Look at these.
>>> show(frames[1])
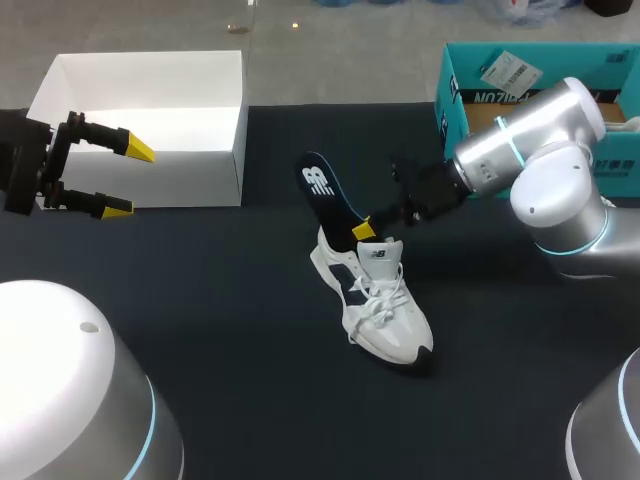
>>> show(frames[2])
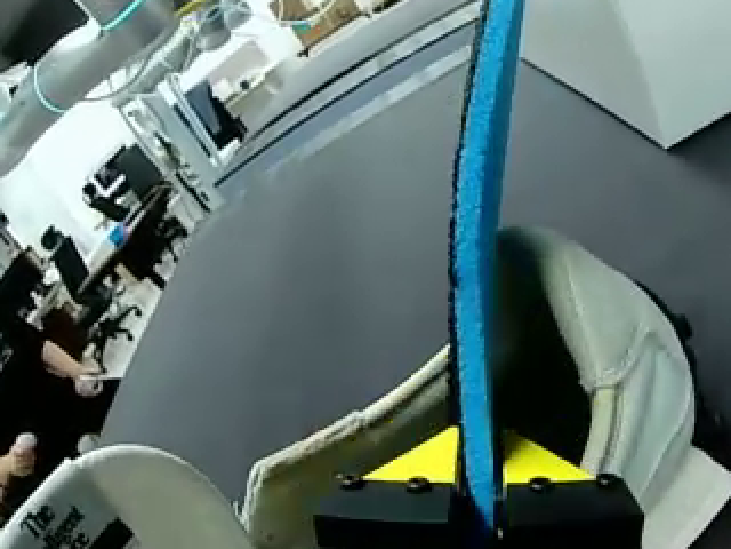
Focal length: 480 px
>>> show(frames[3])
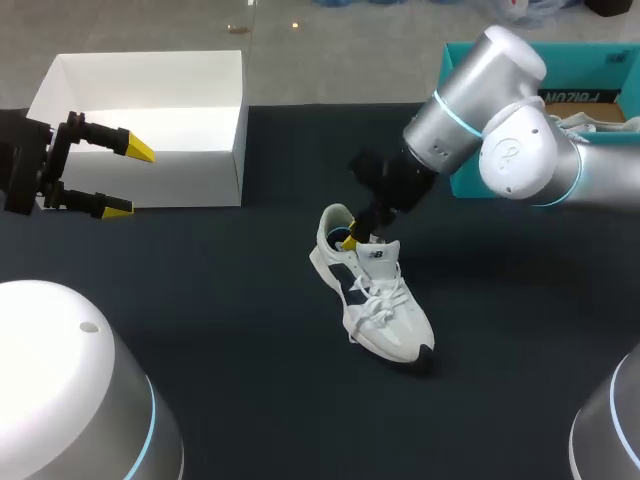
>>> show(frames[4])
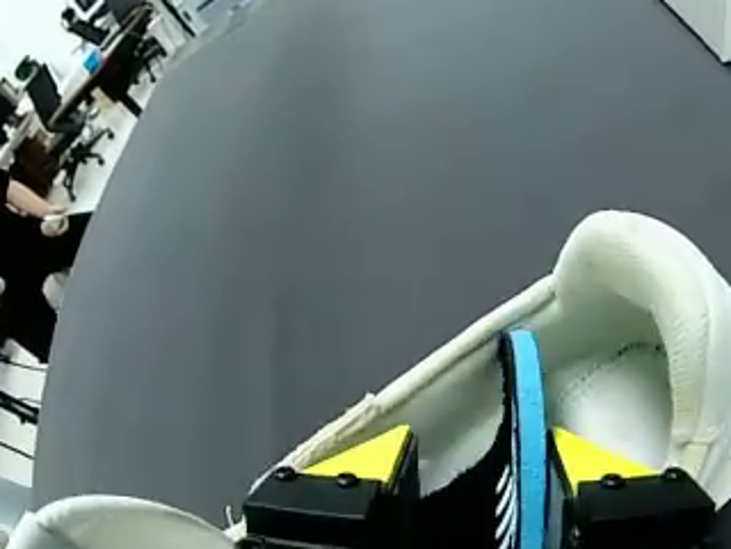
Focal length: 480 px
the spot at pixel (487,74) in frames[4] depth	12 in.
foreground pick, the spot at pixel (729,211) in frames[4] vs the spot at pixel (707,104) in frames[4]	The spot at pixel (729,211) in frames[4].
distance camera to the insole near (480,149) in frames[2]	3 in.
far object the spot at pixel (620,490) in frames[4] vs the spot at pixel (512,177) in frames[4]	The spot at pixel (512,177) in frames[4].
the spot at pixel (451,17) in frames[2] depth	44 in.
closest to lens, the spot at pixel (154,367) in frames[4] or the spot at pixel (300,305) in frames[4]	The spot at pixel (300,305) in frames[4].
